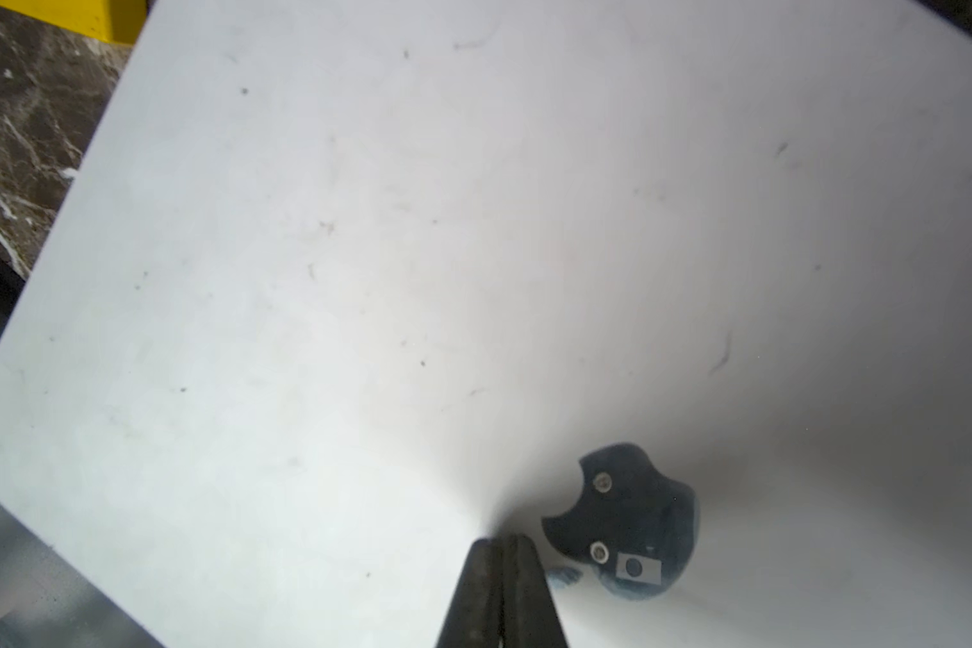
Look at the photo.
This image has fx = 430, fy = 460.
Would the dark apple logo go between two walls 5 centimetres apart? Yep.
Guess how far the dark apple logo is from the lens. 10.2 centimetres.
